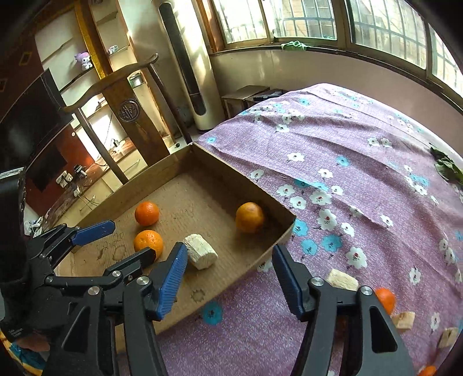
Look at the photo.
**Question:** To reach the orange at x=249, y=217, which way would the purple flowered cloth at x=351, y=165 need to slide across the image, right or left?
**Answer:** left

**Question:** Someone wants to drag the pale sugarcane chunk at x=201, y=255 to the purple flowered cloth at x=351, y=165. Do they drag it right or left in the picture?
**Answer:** right

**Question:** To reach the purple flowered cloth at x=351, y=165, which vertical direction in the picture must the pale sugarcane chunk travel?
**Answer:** up

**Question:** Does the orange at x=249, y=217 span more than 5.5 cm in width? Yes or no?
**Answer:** No

